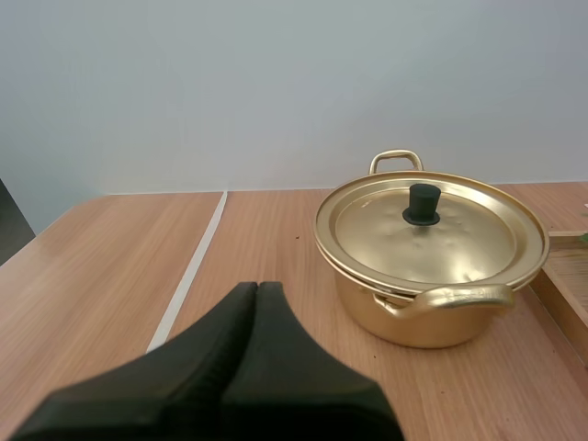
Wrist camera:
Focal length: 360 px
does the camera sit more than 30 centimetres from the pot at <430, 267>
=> No.
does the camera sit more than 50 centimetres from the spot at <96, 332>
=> No.
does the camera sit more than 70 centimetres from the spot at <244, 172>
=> No.
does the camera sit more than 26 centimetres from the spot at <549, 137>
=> Yes.
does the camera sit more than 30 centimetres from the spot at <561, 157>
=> Yes.
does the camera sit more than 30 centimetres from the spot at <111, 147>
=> Yes.
